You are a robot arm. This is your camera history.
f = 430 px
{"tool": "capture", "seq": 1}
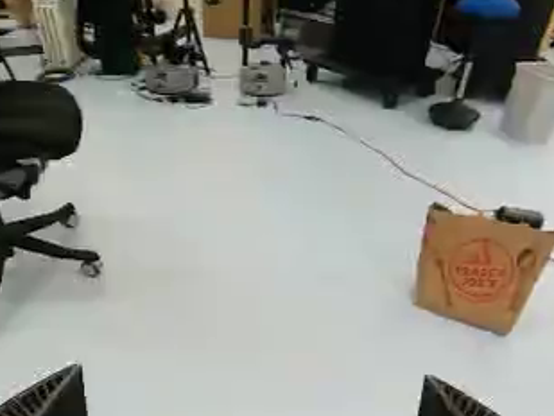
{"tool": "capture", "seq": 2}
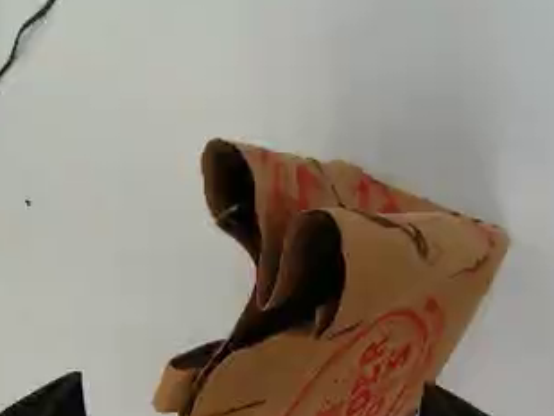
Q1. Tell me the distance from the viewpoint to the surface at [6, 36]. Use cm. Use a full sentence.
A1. The camera sees the surface at [6, 36] at a depth of 58 centimeters.

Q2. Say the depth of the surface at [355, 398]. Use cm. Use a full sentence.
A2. The range from the camera to the surface at [355, 398] is 27 centimeters.

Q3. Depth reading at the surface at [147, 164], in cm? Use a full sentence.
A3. The z-distance from the camera to the surface at [147, 164] is 52 centimeters.

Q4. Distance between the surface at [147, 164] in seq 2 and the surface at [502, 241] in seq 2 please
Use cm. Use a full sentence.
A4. The distance separating the surface at [147, 164] in seq 2 and the surface at [502, 241] in seq 2 is roughly 38 centimeters.

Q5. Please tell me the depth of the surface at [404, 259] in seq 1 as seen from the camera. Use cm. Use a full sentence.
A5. The range from the camera to the surface at [404, 259] in seq 1 is 168 centimeters.

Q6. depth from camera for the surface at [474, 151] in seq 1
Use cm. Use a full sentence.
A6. The distance from the camera to the surface at [474, 151] in seq 1 is 262 centimeters.

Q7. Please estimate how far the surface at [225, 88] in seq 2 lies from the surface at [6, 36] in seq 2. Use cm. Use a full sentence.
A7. The direct distance between the surface at [225, 88] in seq 2 and the surface at [6, 36] in seq 2 works out to 32 centimeters.

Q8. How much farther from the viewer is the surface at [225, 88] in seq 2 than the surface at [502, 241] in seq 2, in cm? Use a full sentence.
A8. The depth offset of the surface at [225, 88] in seq 2 relative to the surface at [502, 241] in seq 2 is 11 centimeters.

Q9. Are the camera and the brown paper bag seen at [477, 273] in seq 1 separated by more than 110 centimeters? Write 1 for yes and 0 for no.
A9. 1

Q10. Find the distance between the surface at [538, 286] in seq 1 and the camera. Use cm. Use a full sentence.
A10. The distance from the camera to the surface at [538, 286] in seq 1 is 159 centimeters.

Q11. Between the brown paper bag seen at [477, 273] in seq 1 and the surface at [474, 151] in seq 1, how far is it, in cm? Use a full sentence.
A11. From the surface at [474, 151] in seq 1 to the brown paper bag seen at [477, 273] in seq 1 it is 146 centimeters.

